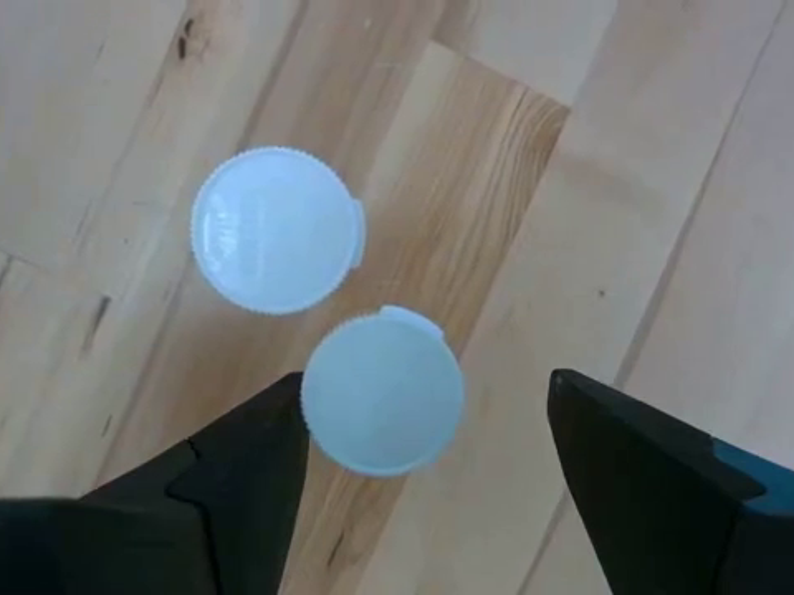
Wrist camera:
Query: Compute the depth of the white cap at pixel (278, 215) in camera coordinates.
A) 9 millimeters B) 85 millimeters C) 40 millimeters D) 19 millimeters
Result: B)
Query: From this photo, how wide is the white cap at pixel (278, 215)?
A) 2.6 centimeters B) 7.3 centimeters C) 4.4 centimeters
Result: A)
